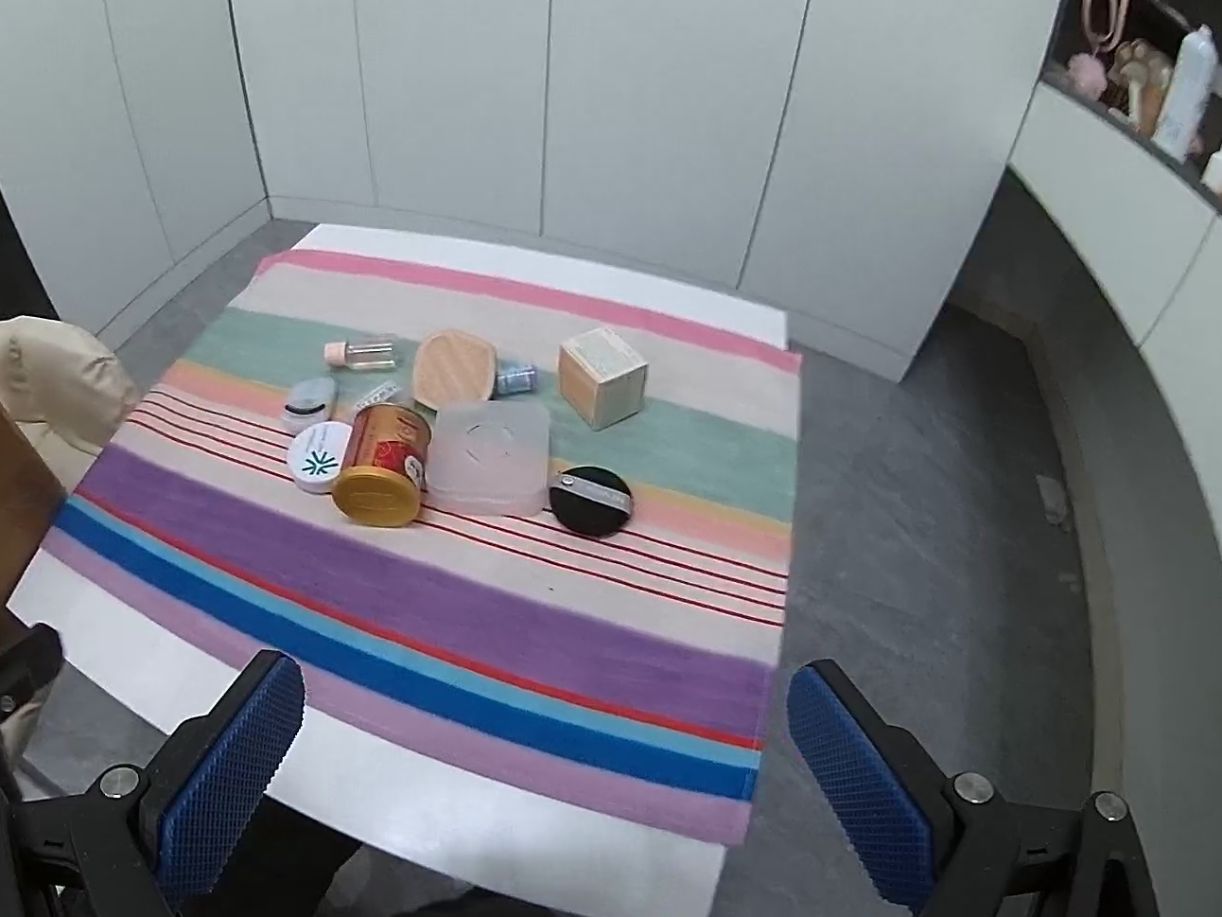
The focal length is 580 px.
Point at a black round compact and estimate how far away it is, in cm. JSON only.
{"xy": [590, 500], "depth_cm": 37.6}
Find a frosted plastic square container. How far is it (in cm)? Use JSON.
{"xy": [490, 457], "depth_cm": 38.0}
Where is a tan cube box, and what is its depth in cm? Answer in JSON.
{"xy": [604, 376], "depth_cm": 39.2}
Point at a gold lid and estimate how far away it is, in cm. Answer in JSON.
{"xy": [377, 497], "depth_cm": 35.0}
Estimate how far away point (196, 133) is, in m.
1.10
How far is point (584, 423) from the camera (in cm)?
43.4
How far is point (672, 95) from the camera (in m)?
0.90
